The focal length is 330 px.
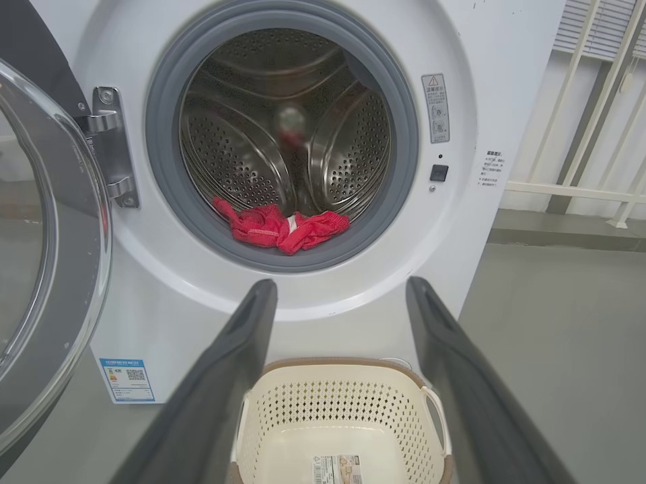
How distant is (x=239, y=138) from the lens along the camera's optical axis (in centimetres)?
76.9

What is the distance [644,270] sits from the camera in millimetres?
1295

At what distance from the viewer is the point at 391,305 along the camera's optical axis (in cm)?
52.3

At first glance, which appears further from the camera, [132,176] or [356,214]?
[356,214]

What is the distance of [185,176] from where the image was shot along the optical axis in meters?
0.46

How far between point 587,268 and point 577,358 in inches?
26.27

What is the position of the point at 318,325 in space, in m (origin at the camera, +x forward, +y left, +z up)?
(0.531, 0.006, -0.139)

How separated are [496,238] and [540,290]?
36.9cm

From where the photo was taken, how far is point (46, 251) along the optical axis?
300mm

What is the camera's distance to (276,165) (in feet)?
2.60

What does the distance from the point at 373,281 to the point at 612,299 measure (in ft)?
3.66

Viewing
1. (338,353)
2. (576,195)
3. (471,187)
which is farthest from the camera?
(576,195)

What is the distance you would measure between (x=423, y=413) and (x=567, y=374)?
1.687ft

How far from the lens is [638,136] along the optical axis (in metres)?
1.39

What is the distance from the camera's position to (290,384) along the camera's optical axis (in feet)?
1.85

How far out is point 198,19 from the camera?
0.36 meters

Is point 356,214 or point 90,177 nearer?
point 90,177

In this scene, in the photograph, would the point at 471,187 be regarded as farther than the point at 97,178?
Yes

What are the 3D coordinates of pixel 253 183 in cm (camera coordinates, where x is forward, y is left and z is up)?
(81.3, 16.8, 14.1)

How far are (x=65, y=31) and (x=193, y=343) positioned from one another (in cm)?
42.6

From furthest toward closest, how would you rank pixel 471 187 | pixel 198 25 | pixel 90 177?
pixel 471 187, pixel 198 25, pixel 90 177

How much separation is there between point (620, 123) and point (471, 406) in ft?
6.38

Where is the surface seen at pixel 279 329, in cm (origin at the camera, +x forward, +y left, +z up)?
(52.5, 6.9, -14.3)
